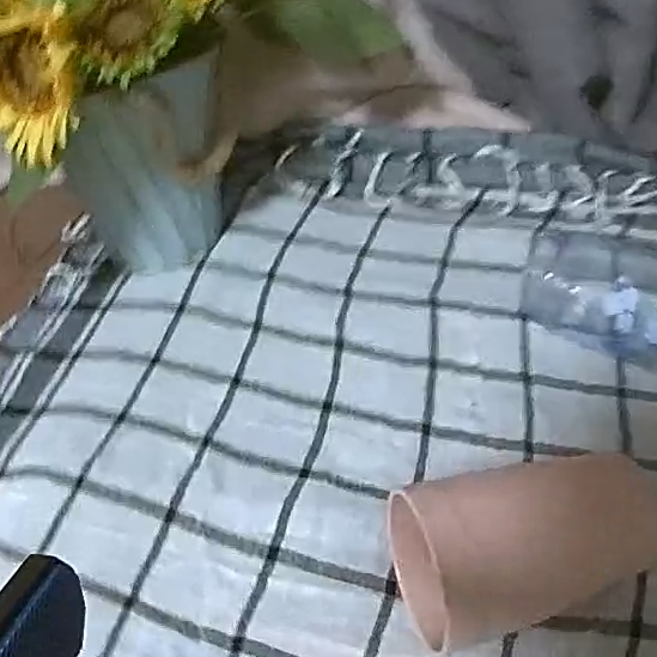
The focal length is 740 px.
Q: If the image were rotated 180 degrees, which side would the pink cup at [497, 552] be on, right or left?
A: left
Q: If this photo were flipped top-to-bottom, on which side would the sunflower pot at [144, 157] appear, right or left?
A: left
